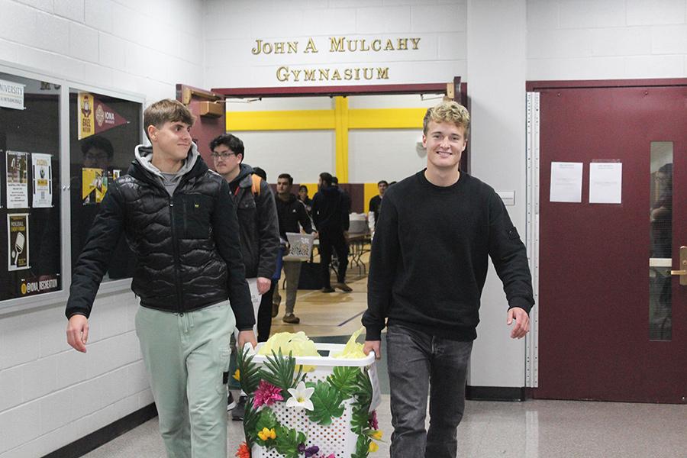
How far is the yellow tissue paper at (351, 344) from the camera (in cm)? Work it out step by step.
Edge pixels: (332, 355), (366, 355)
True span ≈ 12.3 cm
Span in the image = 366 - 332 = 34 px
Focal length ≈ 860 px
Distance = focal length × true span / span in the image = 860 × 12.3 / 34 = 311.1 cm
